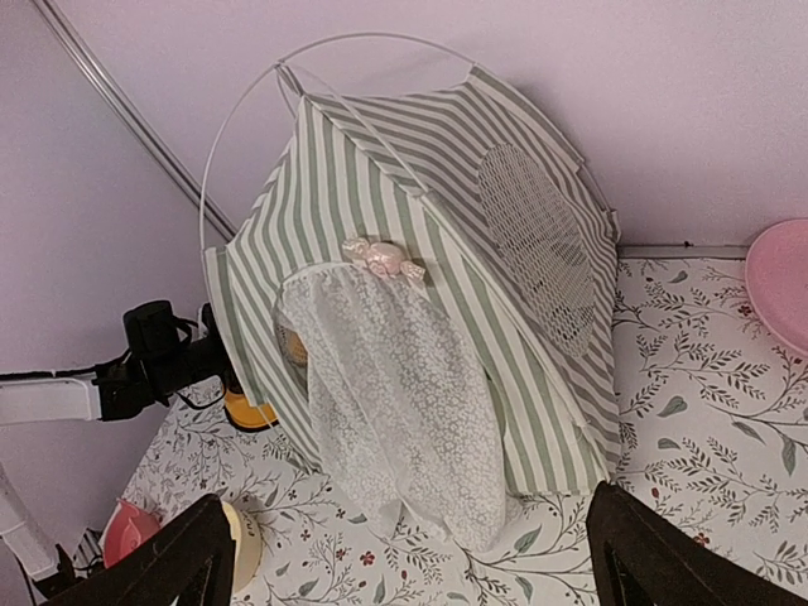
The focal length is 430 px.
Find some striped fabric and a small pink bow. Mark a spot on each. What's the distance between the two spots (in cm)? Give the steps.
Striped fabric: pixel (337, 186), depth: about 27.9 cm
Small pink bow: pixel (385, 259), depth: about 25.2 cm
Difference in the image plane: about 6.2 cm
Depth difference = 27.9 - 25.2 = 2.7 cm
Distance = sqrt(difference in the image plane^2 + depth difference^2) = sqrt(6.2^2 + 2.7^2) = 6.8 cm
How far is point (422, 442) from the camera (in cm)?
33.9
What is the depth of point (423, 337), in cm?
31.4
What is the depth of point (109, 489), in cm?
69.5
